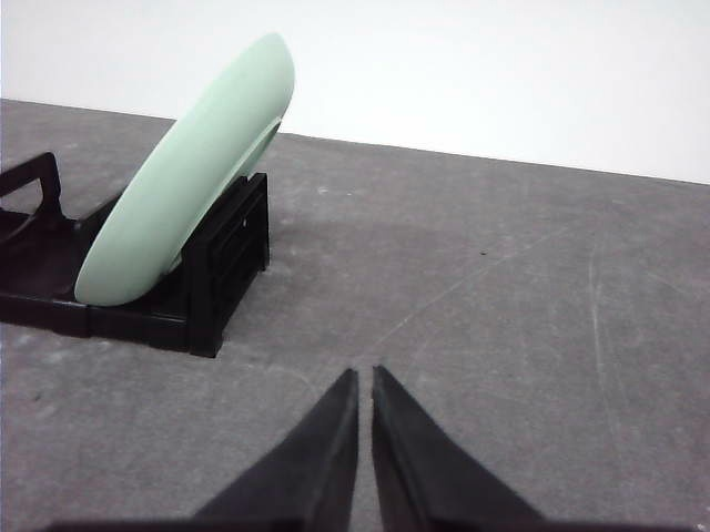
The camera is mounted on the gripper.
longest extent of the pale green plate: 0.172 meters
the pale green plate camera distance: 0.234 meters
